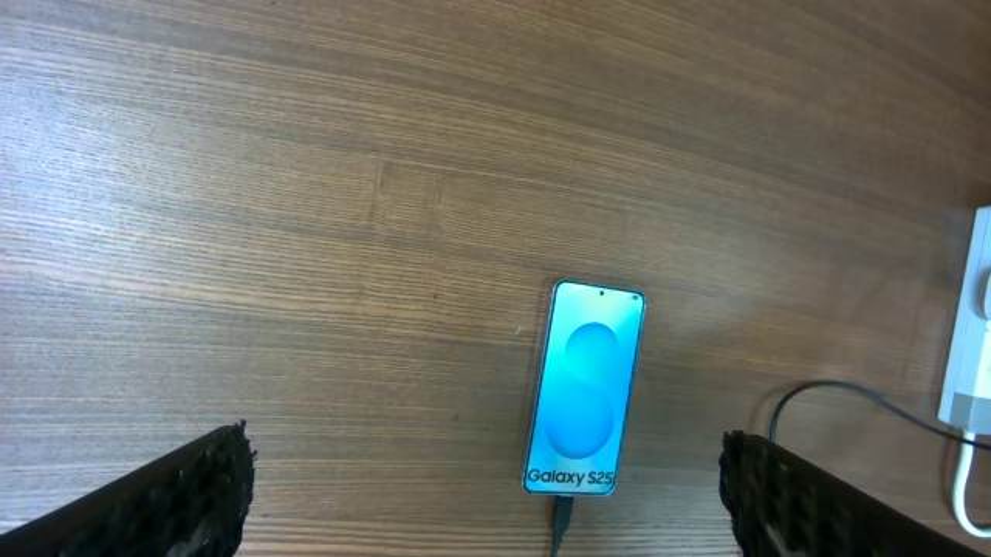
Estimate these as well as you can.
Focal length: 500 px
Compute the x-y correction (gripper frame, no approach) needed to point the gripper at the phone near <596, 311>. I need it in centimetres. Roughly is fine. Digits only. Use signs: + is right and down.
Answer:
+7, +10
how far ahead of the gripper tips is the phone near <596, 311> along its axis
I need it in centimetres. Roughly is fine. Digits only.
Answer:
23
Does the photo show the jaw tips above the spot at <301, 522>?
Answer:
yes
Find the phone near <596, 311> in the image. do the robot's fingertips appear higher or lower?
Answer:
lower
